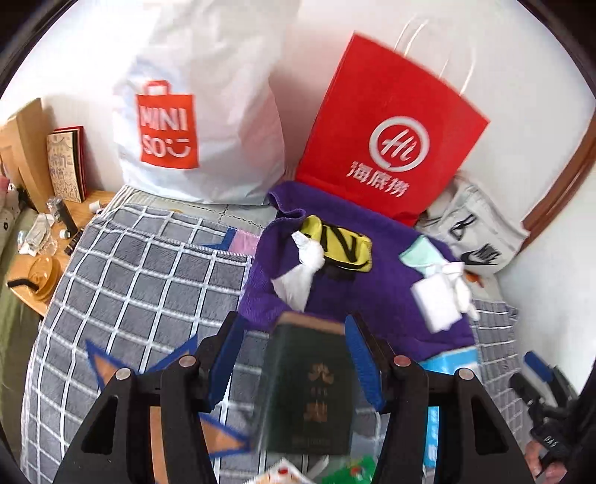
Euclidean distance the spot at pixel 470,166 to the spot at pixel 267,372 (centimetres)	55.0
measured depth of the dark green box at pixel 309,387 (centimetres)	15.7
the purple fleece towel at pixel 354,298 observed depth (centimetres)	28.5
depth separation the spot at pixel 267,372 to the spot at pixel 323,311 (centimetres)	9.3
